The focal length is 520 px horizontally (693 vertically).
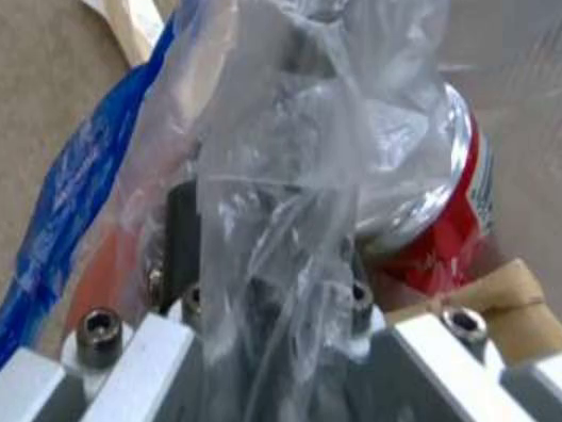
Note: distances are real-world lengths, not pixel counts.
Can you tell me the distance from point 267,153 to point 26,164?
0.423 metres

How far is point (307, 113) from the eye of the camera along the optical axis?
102 mm

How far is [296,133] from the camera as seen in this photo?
0.334ft

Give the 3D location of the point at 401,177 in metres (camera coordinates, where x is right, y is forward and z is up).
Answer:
(0.027, 0.126, 0.006)

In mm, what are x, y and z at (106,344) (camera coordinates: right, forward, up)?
(-30, 86, -17)

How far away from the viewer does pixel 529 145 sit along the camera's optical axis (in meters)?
0.212

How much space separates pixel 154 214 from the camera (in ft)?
0.384

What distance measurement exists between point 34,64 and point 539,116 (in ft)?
1.538

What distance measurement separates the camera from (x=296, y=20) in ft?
0.335

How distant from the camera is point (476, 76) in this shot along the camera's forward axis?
0.194 meters

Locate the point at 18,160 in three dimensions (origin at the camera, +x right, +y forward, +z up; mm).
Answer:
(-242, 448, 34)

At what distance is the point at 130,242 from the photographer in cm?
11.9

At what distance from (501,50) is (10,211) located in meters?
0.390

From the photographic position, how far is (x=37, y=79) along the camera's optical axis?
500mm

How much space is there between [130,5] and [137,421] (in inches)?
23.06

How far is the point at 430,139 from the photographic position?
0.419 feet

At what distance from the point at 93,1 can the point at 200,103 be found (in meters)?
0.532
